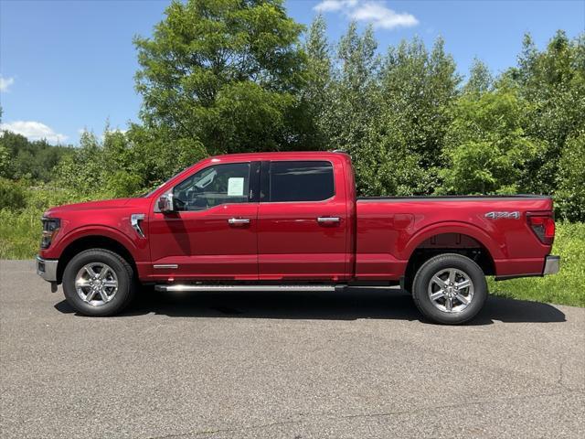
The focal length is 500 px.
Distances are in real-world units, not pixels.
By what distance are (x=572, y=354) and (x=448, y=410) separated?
2134 mm

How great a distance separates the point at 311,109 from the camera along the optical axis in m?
24.3

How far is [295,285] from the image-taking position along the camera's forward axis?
20.1ft

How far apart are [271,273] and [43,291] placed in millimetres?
4191

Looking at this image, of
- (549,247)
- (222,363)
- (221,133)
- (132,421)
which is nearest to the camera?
(132,421)

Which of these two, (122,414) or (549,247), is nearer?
(122,414)

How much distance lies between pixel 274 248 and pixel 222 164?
1.25 m

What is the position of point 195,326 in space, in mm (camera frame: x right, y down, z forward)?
(-1142, 1260, 5883)

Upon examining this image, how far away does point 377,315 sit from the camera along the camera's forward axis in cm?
654

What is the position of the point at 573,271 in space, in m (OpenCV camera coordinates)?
(4.96, 0.91, 8.84)

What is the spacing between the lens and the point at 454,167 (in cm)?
1648

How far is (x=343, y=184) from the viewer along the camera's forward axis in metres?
6.13

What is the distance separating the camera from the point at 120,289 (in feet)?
20.5

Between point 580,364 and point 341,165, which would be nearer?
point 580,364

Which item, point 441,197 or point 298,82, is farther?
point 298,82

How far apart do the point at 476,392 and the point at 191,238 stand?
3.62 meters

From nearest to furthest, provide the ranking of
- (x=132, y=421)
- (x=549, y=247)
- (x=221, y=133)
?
(x=132, y=421), (x=549, y=247), (x=221, y=133)

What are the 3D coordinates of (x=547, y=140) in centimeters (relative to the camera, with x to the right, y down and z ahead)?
(924, -287, 1820)

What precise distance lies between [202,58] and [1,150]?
1756cm

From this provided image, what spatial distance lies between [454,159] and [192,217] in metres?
12.0

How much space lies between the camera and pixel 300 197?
6133 mm

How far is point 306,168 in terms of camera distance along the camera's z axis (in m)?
6.25

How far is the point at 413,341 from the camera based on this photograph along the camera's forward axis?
5.34m
